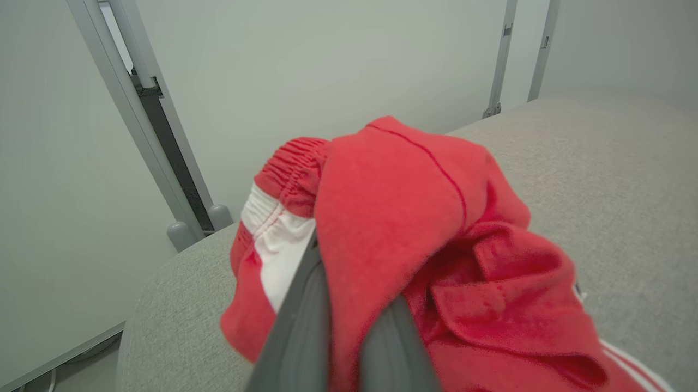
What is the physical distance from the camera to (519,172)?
310mm

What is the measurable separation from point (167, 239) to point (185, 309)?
0.370m

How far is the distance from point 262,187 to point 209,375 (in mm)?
155

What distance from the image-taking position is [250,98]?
1.662ft

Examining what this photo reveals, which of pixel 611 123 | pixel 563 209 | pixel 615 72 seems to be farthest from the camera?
pixel 615 72

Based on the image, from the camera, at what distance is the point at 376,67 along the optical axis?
643 millimetres

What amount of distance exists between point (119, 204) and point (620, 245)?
65.7 centimetres

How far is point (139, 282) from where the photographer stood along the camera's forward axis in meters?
0.514

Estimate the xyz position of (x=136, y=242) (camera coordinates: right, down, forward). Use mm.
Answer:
(-390, 91, 483)

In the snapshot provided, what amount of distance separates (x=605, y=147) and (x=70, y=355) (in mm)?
968

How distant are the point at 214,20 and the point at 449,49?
2.067 ft

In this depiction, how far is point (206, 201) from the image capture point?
54.0cm

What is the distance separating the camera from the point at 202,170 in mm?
511

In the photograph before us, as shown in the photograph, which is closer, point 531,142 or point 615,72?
point 531,142

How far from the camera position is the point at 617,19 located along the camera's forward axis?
65.3 cm

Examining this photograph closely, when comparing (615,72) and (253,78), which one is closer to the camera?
(253,78)

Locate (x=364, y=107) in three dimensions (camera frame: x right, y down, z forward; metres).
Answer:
(0.047, -0.221, 0.677)

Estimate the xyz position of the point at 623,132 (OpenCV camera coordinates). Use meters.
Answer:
(0.419, -0.093, 0.380)

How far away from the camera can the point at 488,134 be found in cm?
42.9

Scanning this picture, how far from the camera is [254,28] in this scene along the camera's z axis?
460 millimetres

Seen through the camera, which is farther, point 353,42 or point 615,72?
point 615,72

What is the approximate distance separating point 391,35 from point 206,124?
46.5 cm

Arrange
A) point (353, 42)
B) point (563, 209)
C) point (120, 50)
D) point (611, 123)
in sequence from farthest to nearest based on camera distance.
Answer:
point (353, 42) > point (611, 123) > point (120, 50) > point (563, 209)
